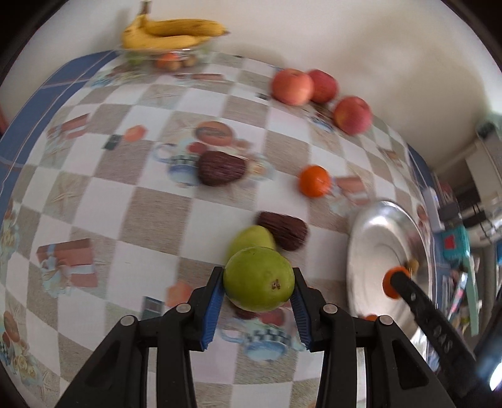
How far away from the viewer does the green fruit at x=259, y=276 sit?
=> Somewhere near 8.7 centimeters.
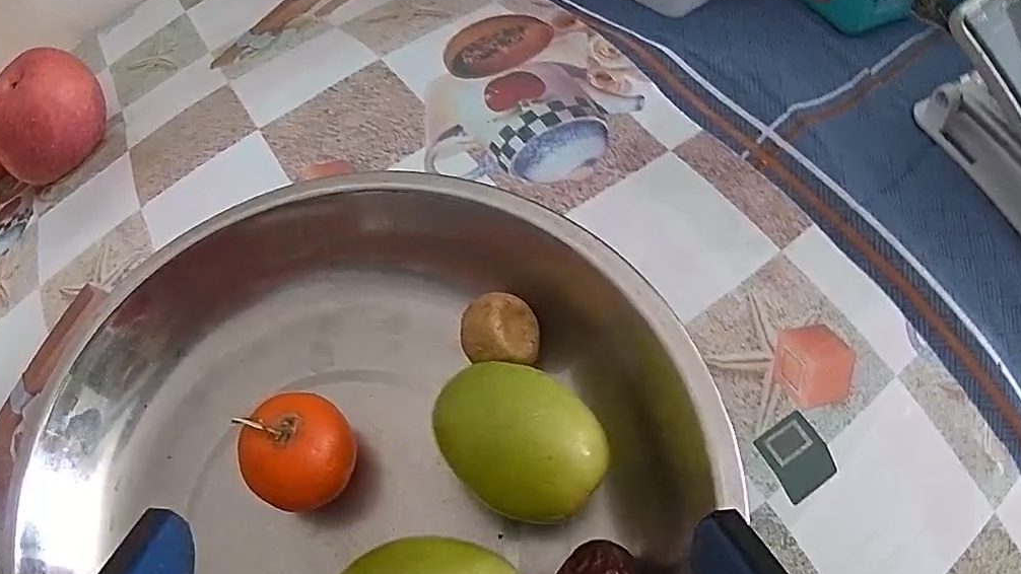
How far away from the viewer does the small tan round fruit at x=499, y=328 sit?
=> Somewhere near 18.4 centimeters.
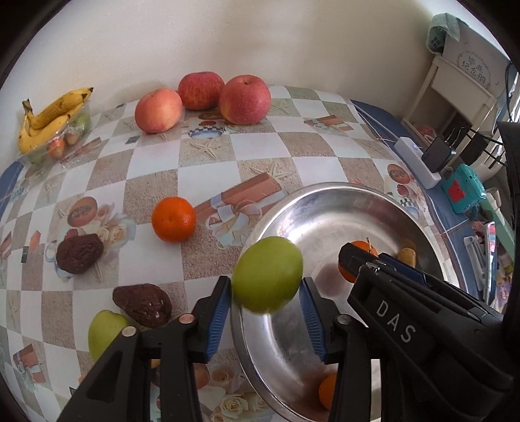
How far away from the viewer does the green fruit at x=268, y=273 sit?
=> Somewhere near 9.8 centimeters.
